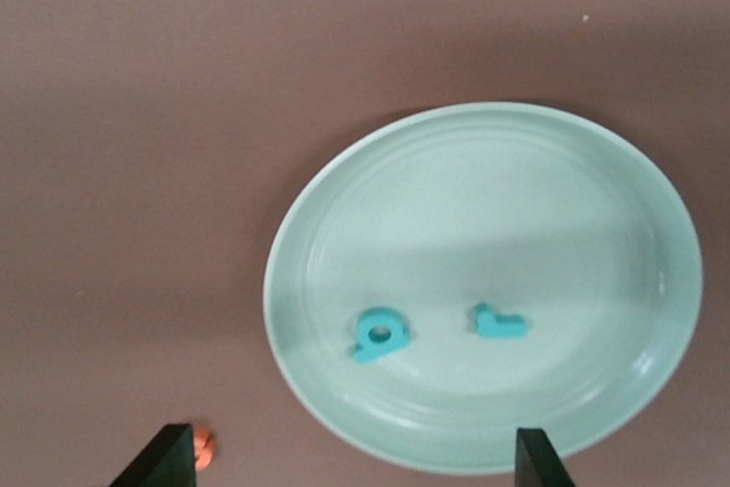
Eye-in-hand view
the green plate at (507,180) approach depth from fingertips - 9 centimeters
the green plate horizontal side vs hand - Right
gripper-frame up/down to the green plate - 8 centimeters up
